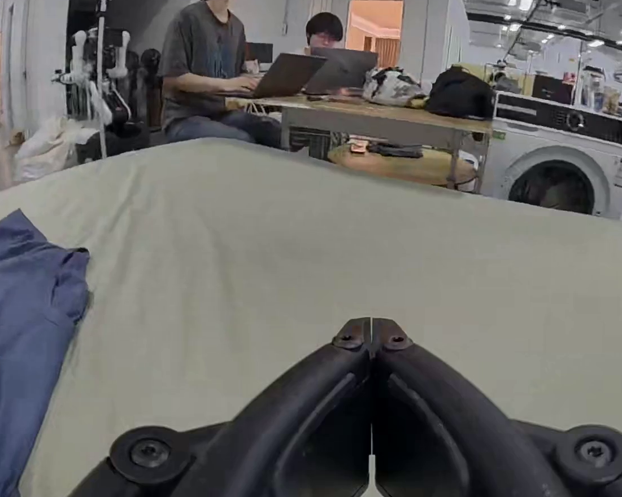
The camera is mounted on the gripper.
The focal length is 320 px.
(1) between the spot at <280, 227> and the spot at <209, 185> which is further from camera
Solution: spot at <209, 185>
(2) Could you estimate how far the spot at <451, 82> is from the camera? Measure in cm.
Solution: 91
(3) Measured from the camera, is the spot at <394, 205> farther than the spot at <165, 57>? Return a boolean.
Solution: False
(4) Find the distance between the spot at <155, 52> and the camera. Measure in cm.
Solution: 382
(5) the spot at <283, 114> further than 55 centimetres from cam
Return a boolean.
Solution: True
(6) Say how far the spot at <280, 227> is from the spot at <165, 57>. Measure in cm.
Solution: 110
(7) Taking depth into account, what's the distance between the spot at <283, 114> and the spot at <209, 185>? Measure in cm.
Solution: 77
